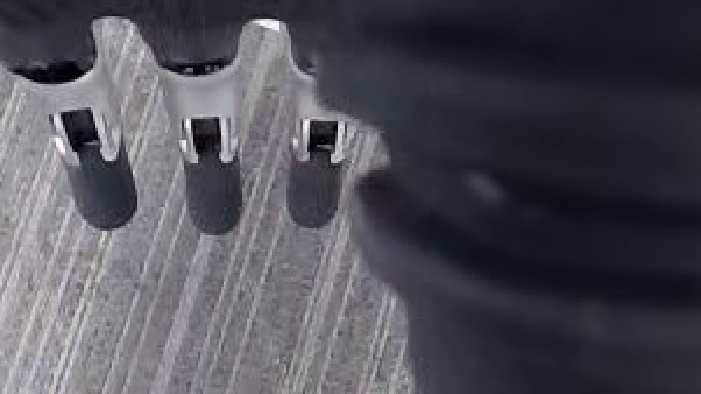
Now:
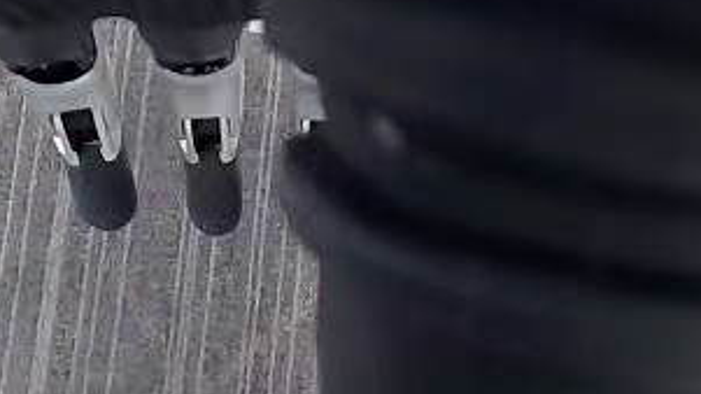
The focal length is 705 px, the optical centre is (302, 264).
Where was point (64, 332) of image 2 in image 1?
[192, 343]
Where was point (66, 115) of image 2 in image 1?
on the gripper
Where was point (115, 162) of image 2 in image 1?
on the gripper
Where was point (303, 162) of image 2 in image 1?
on the gripper
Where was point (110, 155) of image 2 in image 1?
on the gripper
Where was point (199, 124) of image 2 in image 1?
on the gripper
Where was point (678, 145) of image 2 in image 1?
on the gripper
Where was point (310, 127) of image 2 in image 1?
on the gripper
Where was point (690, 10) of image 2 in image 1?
on the gripper
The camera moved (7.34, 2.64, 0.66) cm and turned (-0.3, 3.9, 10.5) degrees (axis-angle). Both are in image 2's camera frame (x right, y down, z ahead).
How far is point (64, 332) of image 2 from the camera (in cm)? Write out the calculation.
Match in image 1: (192, 343)
Lens distortion: small
Without the rotation = (192, 343) rotated by (0.3, -3.9, -10.5) degrees = (159, 364)
Shift in x = 159 - 64 = 95 px
Pixels from centre = 159 - 302 = -143 px
Depth = (focal length × move right - pixels from centre × move ahead) / shift = (705 × 7.34 - (-143) × 0.66) / 95 = (5174.7 - (-94.38)) / 95 = 5269.08 / 95 = 55.5 cm
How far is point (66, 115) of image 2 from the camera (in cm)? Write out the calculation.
Match in image 1: it moves with the camera, so can't triangulate
Estimated depth ≈ 15.1 cm
